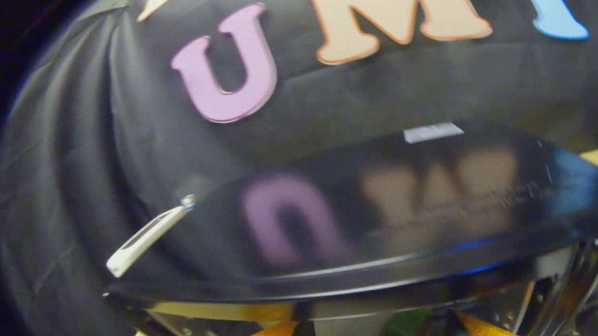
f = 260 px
A string stretched from point x=374, y=44 to point x=389, y=187 would measure 18 inches.
In this image, the depth of point x=355, y=302 is roughly 3 inches.
From the viewpoint of this photo, point x=374, y=44 is 18 inches away.
From where the picture was taken, point x=317, y=262 is about 3 inches away.
